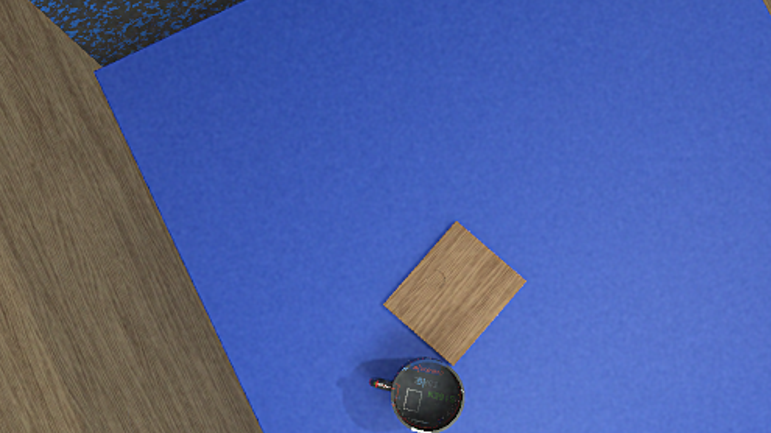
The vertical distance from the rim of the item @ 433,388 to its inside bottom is 93 millimeters.
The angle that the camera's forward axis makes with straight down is 8°.
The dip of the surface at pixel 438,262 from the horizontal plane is 1°.
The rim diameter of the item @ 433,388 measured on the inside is 77 millimeters.
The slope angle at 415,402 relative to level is 0°.
